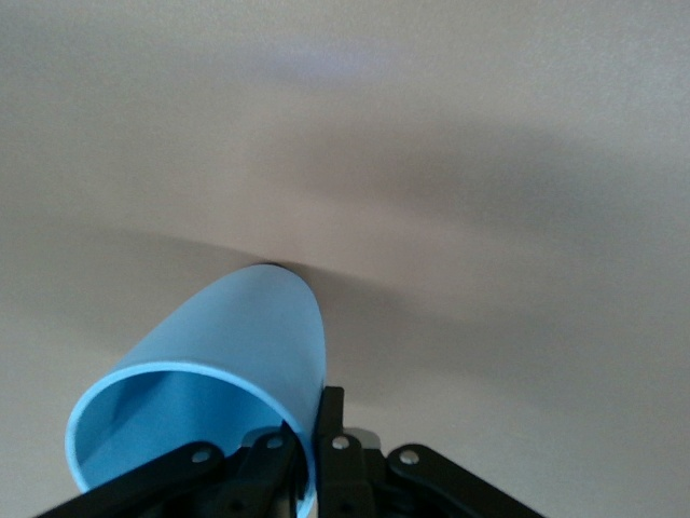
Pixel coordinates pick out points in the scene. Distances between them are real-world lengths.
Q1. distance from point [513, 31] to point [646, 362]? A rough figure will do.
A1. about 19 centimetres

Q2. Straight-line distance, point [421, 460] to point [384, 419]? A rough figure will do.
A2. about 16 centimetres

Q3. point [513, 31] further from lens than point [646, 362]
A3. no

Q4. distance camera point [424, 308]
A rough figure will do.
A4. about 22 centimetres

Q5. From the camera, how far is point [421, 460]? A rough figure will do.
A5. about 11 centimetres

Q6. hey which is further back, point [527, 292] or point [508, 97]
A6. point [527, 292]

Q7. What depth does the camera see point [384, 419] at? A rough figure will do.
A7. about 26 centimetres

